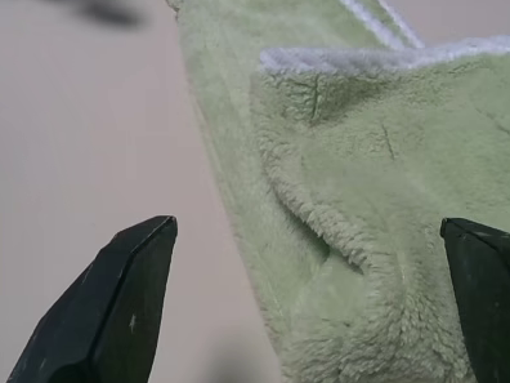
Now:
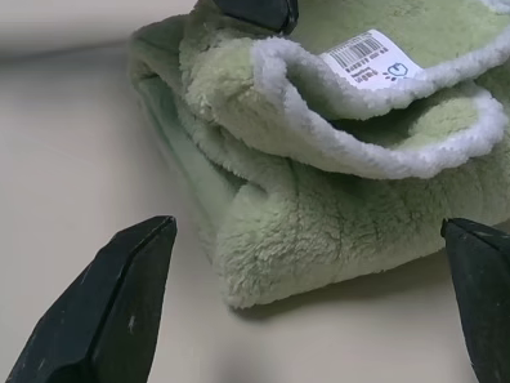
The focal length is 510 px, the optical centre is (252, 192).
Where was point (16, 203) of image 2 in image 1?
[40, 244]
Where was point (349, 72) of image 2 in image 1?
moved
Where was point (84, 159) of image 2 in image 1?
[117, 194]
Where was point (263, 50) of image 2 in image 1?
moved
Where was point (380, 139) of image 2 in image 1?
moved
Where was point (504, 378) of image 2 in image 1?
on the gripper
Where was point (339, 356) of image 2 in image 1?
out of view
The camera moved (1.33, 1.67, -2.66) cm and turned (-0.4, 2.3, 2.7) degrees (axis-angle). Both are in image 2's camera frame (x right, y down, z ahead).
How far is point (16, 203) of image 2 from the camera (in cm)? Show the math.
Match in image 1: (40, 244)
Lens distortion: small
Without the rotation = (40, 244) rotated by (0.4, -2.3, -2.7) degrees = (18, 252)
Parallax in y = 252 - 203 = 49 px
Pixels from centre = 252 - 192 = 60 px
Depth = (focal length * move down - pixels from centre * move ahead) / parallax = (510 * 1.67 - 60 * (-2.66)) / 49 = (851.7 - (-159.6)) / 49 = 1011.3 / 49 = 20.6 cm
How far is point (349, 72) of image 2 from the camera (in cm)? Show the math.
Match in image 1: it moved, so can't triangulate
Depth by eye ~ 16.6 cm
